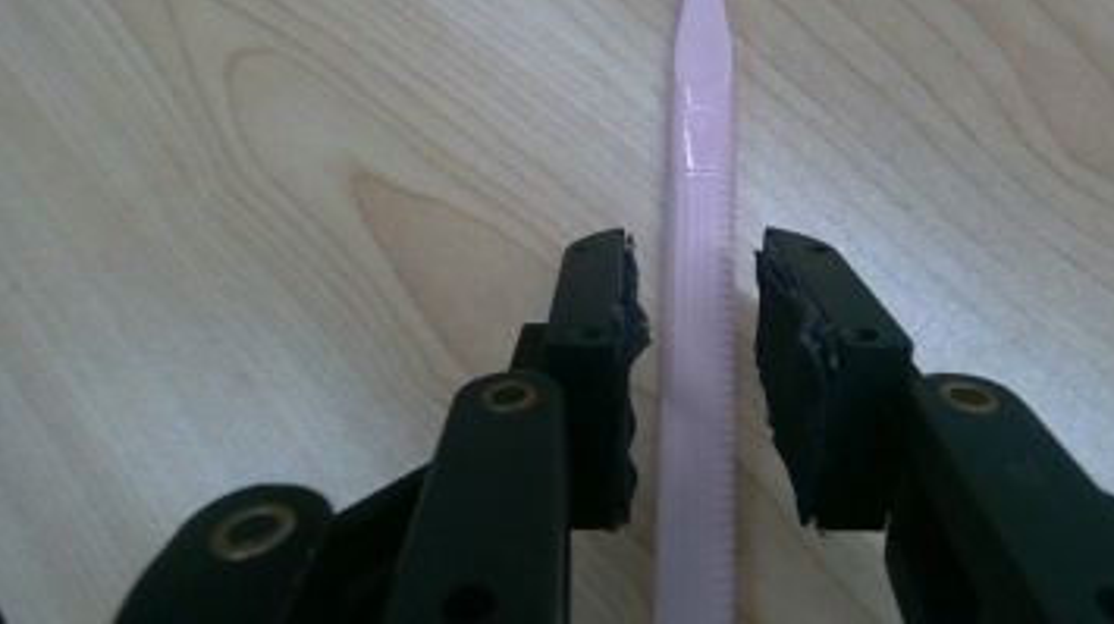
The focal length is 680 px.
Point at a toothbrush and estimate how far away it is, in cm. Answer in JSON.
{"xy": [695, 534], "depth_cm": 11.5}
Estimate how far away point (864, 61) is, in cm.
13.6
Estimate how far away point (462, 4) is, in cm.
14.7
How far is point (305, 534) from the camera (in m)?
0.055
